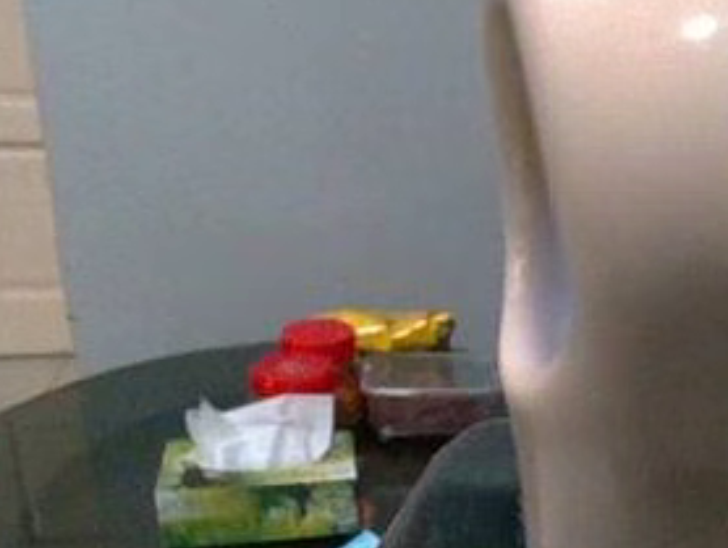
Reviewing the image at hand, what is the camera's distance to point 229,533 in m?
0.987

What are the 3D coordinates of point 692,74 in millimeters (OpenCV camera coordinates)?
(20, -12, 65)

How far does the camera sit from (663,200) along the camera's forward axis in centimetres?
6.7

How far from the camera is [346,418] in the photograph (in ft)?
3.785

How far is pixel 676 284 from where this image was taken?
6.8 cm

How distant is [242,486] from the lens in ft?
3.195

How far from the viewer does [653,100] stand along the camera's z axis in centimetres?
6.6

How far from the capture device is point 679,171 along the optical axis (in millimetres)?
66

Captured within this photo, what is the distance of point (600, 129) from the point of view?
0.070 m

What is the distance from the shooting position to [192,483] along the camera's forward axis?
3.242ft
